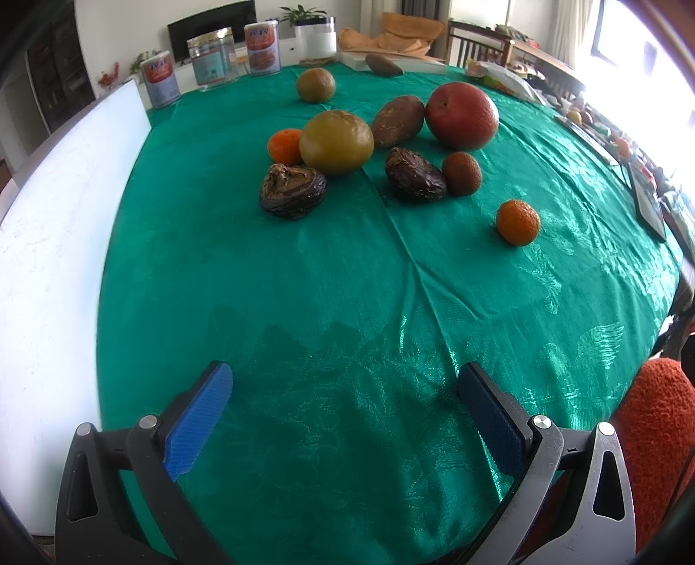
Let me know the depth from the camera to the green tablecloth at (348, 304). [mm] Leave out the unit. 130
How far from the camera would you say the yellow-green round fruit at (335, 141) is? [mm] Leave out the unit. 150
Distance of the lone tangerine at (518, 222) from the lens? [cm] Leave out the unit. 13.8
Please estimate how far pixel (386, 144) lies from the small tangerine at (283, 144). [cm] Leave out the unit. 8.0
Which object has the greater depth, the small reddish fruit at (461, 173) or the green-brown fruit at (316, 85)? green-brown fruit
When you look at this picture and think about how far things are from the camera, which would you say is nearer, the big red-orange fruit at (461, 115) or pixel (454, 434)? pixel (454, 434)
